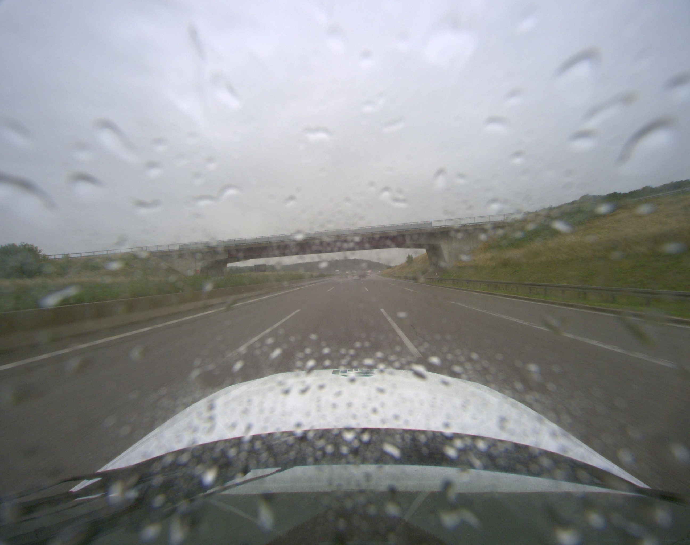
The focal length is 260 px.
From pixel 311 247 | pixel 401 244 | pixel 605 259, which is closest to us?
pixel 605 259

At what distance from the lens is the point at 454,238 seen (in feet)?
142

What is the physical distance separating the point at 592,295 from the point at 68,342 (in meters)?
19.6

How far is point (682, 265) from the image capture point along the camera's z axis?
1166 cm

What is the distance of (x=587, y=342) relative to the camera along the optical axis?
212 inches

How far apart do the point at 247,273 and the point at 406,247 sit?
1549 inches

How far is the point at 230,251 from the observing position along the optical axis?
49.8 m

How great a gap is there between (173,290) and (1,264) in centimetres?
5762

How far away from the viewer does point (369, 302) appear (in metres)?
13.1

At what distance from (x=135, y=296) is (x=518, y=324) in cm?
1303

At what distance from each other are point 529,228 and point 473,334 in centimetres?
3729

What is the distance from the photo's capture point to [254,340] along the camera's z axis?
592 centimetres

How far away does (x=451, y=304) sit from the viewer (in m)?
12.3

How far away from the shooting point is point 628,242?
51.3ft

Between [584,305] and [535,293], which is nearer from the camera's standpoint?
[584,305]

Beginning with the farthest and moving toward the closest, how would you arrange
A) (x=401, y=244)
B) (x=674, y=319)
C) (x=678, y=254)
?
(x=401, y=244) → (x=678, y=254) → (x=674, y=319)

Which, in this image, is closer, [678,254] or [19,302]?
[19,302]

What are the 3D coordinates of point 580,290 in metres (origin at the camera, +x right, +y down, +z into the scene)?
(11.33, 0.96, 12.70)

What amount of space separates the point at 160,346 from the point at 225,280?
39.4 ft

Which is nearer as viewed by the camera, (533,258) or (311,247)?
(533,258)

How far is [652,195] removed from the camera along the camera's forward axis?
28.7m

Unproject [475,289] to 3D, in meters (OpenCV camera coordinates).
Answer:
(10.27, 1.52, 21.08)

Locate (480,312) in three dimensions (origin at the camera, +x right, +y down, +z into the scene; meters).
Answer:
(4.82, 1.51, 9.52)
